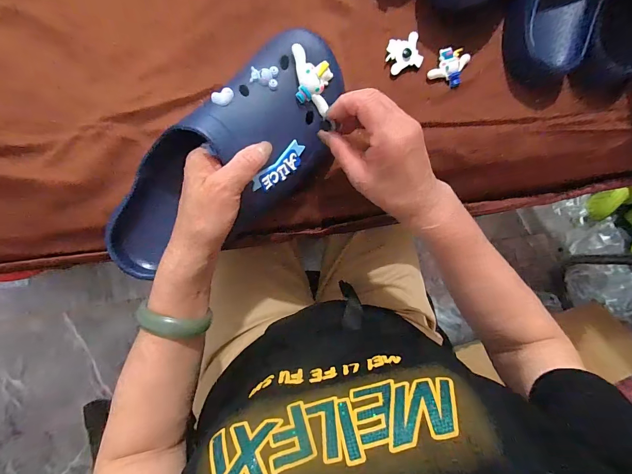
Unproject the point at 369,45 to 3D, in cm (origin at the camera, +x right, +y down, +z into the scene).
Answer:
(6.1, -22.1, 38.6)

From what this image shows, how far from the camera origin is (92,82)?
0.349 m

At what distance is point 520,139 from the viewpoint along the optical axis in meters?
0.418

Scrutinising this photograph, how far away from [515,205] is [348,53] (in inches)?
11.39

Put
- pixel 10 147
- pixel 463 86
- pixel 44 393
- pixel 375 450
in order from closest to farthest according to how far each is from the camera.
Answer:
pixel 375 450 < pixel 10 147 < pixel 463 86 < pixel 44 393

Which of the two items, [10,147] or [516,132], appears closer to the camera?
[10,147]

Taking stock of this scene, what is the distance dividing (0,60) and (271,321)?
0.402 m

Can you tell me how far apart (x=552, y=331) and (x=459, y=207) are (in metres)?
0.154

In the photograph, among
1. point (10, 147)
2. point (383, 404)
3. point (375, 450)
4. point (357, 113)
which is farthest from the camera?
point (10, 147)

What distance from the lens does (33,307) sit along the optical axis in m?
0.902

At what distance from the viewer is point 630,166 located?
445 mm

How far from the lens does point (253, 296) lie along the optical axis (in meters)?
0.462

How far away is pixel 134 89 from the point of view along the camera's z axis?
358mm

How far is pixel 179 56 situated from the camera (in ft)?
1.197

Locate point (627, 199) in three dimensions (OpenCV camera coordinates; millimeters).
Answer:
(965, -117, 1038)

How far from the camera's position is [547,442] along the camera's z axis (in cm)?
22.5

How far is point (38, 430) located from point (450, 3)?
1309mm

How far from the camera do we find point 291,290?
0.494 meters

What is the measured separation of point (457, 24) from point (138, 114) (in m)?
0.381

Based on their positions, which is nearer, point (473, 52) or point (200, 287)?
point (200, 287)

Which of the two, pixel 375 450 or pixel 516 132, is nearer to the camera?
pixel 375 450

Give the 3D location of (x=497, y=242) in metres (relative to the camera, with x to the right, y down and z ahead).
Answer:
(0.581, 0.017, 1.075)

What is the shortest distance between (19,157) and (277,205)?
0.867 feet
